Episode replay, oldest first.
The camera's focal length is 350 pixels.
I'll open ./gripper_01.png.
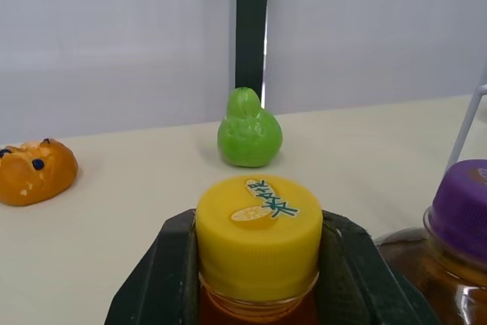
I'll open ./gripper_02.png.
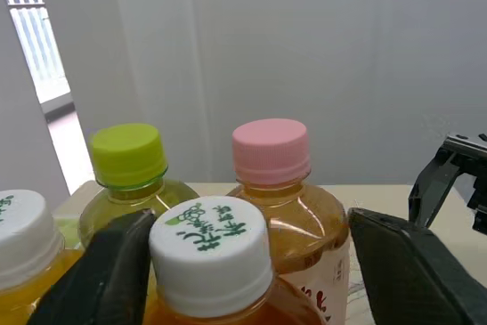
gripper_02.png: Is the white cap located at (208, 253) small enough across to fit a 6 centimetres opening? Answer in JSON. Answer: {"estimate": true}
